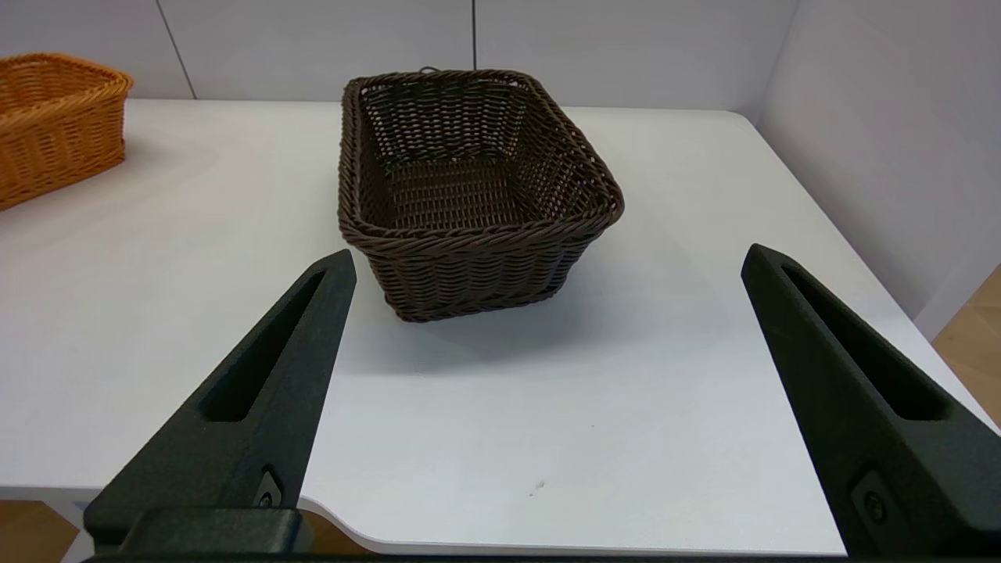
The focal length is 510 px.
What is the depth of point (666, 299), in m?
0.41
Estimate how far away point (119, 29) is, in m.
0.66
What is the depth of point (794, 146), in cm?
63.1
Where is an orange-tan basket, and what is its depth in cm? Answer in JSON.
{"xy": [57, 141], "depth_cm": 51.8}
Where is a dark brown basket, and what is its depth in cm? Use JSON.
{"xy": [481, 194], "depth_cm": 52.9}
